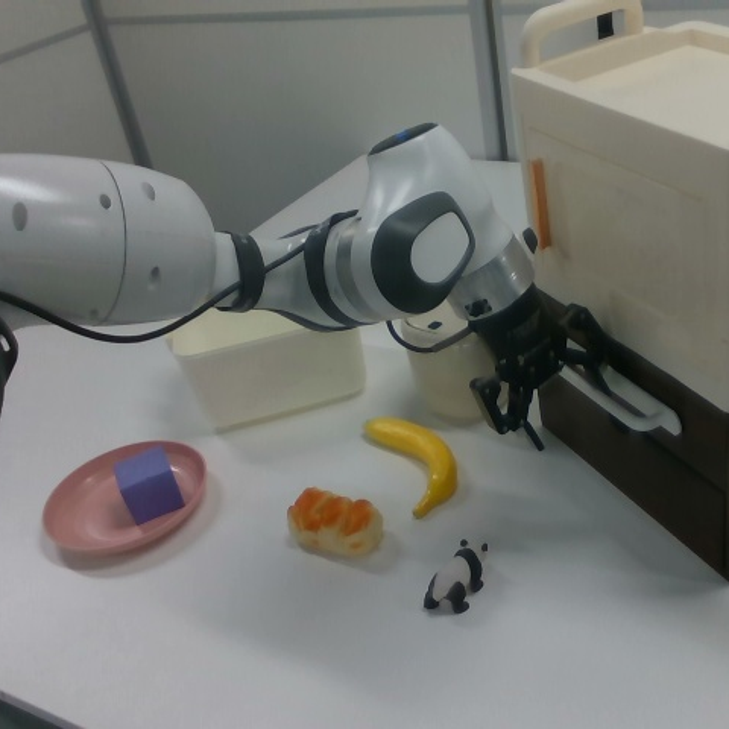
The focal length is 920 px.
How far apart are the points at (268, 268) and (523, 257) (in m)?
0.234
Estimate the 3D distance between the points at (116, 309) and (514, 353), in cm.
39.7
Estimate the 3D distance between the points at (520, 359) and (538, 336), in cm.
3.9
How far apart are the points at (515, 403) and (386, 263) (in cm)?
24.8
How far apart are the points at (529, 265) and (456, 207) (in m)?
0.111
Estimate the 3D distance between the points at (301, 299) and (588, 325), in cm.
29.2
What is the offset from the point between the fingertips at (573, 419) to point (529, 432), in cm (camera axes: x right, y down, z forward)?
-4.8, 1.1, -3.0
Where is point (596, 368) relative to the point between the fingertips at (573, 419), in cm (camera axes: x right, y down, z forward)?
2.1, -5.4, -1.9
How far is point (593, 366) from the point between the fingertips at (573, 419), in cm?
6.2
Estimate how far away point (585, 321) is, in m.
0.927
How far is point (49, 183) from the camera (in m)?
0.552
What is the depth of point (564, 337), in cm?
92.3
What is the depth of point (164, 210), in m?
0.594
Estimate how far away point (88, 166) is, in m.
0.581
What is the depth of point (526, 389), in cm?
91.2
